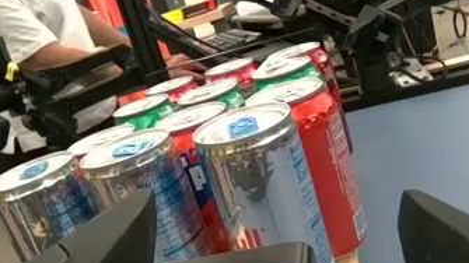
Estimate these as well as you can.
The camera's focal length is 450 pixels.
1. tcp to the blue-tabbed can located at (133, 164) along the approach axis, how far
A) 12.3 cm
B) 18.7 cm
A
2. Is the gripper lined up with the red can located at (181, 123) to within 4 cm?
A) Yes
B) No
B
3. How far is it, along the gripper's heading, from the fingertips to the red can located at (181, 123)?
A) 21.5 cm
B) 12.8 cm
A
